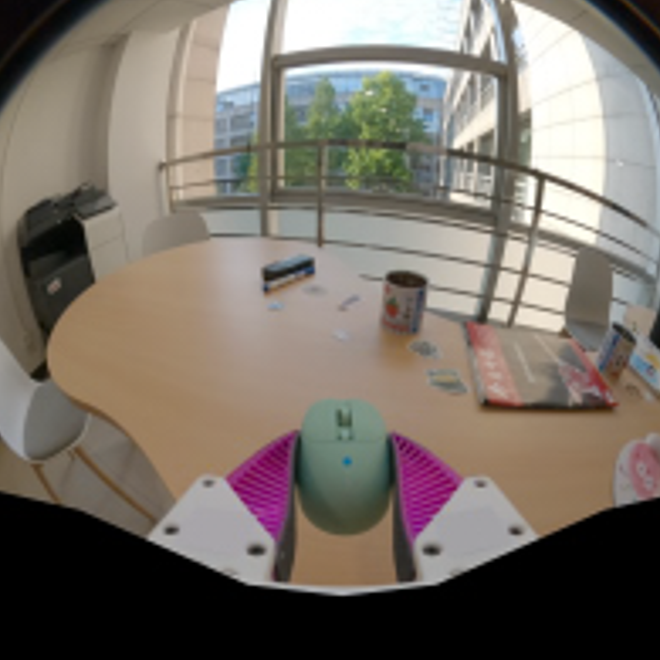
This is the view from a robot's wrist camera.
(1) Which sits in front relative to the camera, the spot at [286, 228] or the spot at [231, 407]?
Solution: spot at [231, 407]
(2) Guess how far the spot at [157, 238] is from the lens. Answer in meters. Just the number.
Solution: 1.22
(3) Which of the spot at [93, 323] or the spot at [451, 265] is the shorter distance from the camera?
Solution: spot at [93, 323]
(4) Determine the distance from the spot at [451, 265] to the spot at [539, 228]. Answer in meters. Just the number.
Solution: 0.63
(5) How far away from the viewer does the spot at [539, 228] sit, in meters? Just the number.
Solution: 1.36
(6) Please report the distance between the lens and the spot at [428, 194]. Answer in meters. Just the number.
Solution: 1.55
